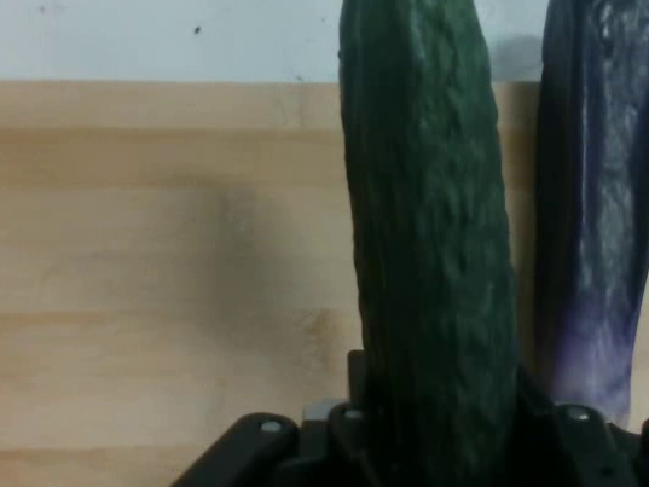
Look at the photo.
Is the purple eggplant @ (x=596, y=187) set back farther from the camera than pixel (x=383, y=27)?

Yes

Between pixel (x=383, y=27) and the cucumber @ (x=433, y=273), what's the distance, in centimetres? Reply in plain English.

Pixel (x=383, y=27) and the cucumber @ (x=433, y=273) sit about 4.4 centimetres from each other.

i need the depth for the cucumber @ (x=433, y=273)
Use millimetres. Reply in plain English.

The camera sees the cucumber @ (x=433, y=273) at a depth of 128 millimetres.

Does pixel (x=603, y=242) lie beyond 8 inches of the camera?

Yes

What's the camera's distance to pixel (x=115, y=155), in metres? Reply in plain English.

From the viewpoint of this photo, pixel (x=115, y=155) is 0.272 metres away.

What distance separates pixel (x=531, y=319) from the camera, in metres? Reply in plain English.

Pixel (x=531, y=319) lies at roughly 0.276 metres from the camera.

